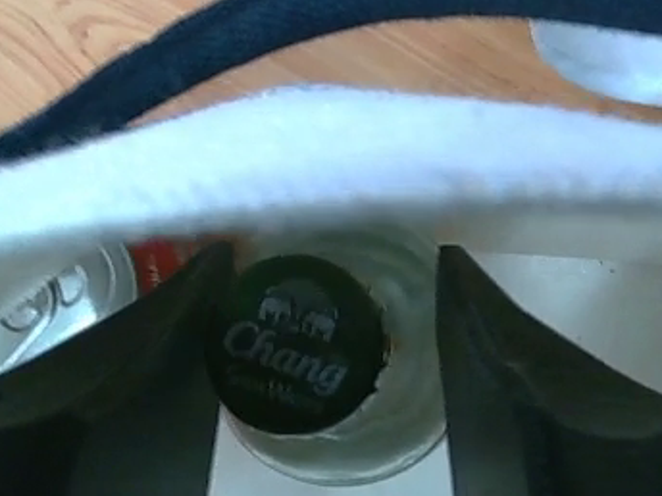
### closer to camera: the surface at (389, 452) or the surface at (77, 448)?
the surface at (77, 448)

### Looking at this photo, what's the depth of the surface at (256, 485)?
roughly 27.9 centimetres

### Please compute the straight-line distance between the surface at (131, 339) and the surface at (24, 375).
roughly 1.5 centimetres

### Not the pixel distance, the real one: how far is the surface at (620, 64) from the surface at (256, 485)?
roughly 19.3 centimetres

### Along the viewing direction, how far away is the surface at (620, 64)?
roughly 17.1 centimetres

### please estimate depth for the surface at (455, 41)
roughly 28.6 centimetres

